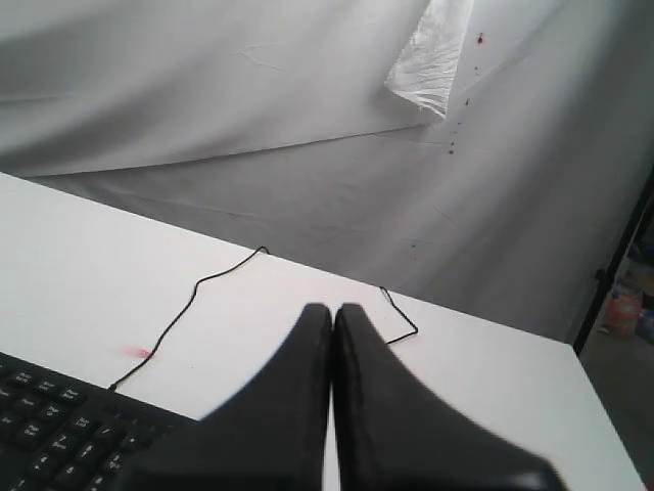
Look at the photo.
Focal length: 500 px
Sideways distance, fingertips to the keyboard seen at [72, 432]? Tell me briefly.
About 16.8 cm to the left, I think.
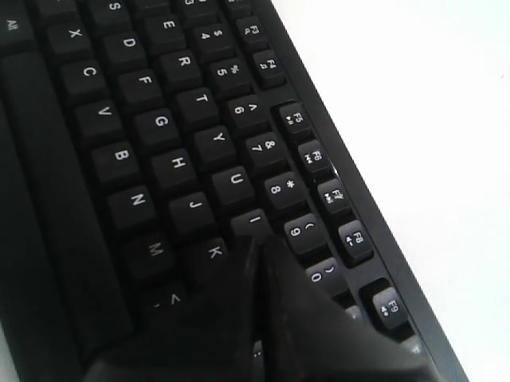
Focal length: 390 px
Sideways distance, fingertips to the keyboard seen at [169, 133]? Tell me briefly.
About 3.5 cm to the left, I think.
